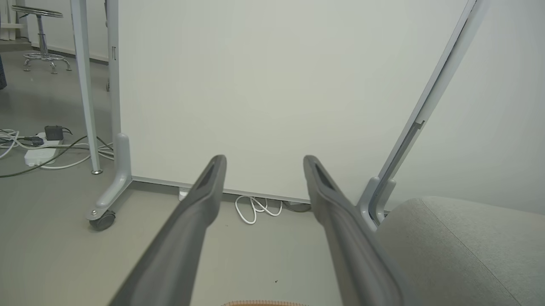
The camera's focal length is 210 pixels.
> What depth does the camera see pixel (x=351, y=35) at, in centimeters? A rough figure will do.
60 cm, roughly.
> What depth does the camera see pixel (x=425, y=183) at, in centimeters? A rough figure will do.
89 cm, roughly.
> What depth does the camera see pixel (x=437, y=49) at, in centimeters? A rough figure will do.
64 cm, roughly.
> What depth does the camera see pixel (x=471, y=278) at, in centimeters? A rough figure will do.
38 cm, roughly.
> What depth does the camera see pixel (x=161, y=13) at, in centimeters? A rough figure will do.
54 cm, roughly.
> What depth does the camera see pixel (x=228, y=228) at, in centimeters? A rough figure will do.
74 cm, roughly.
